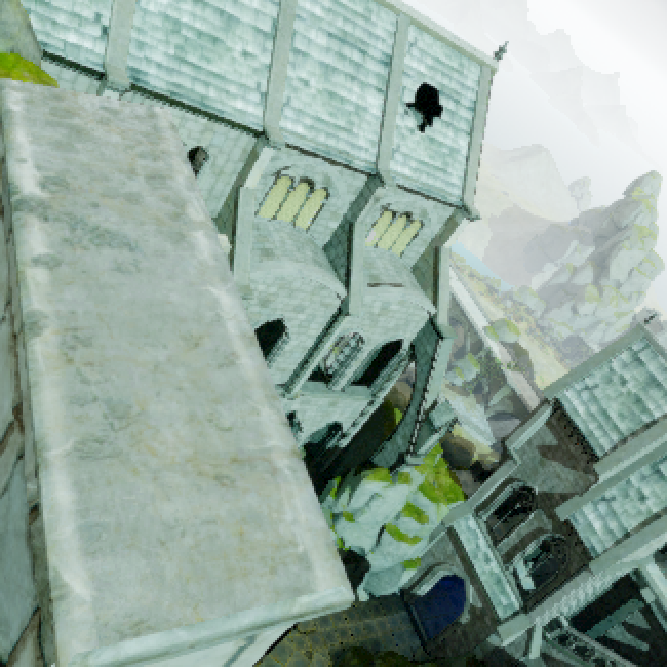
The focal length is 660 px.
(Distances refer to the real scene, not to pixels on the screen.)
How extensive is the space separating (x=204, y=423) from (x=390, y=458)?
3440cm

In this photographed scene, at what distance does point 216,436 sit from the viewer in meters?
1.91

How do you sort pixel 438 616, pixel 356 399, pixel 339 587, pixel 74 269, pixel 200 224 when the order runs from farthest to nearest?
1. pixel 438 616
2. pixel 356 399
3. pixel 200 224
4. pixel 74 269
5. pixel 339 587

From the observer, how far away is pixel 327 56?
93.1 ft

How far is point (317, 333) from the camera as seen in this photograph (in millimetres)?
32203

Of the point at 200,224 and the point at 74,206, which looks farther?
the point at 200,224

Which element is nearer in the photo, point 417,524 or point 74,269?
point 74,269

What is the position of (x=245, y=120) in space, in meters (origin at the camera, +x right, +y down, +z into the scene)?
(-3.24, -8.30, 26.33)

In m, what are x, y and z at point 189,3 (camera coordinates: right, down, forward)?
(-5.03, -12.03, 24.96)

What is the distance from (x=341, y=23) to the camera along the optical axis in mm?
28618

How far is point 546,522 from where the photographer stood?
33.1 metres

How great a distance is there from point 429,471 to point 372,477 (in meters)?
4.58

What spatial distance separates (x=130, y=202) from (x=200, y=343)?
733mm

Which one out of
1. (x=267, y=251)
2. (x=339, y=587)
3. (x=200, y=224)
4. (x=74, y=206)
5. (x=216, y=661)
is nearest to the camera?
(x=339, y=587)

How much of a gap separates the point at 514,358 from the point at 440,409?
40.3 meters

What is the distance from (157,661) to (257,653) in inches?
17.6

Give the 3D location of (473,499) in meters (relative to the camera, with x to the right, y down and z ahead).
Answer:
(8.21, 9.60, 37.07)

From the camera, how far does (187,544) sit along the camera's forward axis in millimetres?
1645

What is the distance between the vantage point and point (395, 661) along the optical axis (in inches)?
1357

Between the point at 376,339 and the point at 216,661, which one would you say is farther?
the point at 376,339

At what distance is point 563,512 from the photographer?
31.8 m

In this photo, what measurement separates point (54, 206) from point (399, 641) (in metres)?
40.0

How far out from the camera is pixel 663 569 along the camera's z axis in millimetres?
32581
